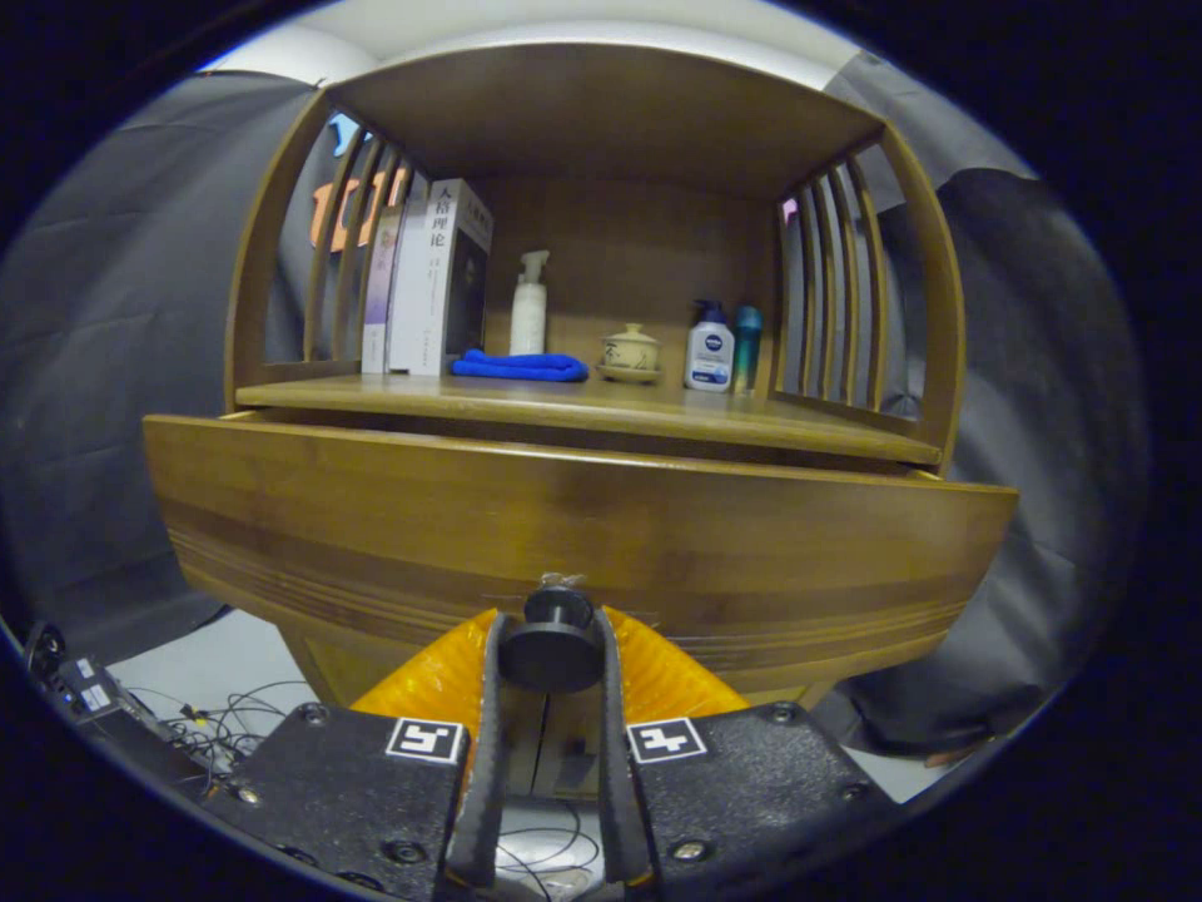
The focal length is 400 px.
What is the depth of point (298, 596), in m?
0.169
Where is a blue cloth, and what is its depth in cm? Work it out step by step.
Position in the image: (549, 367)
Edges: (453, 362), (587, 369)
Size in pixels = √((587 − 453)² + (369 − 362)²) = 134 px
True size ≈ 14.1 cm
Distance from the camera = focal length × true size ÷ size in pixels = 400 × 14.1 ÷ 134 = 42.1 cm
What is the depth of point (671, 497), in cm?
13.6
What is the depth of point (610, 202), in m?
0.461
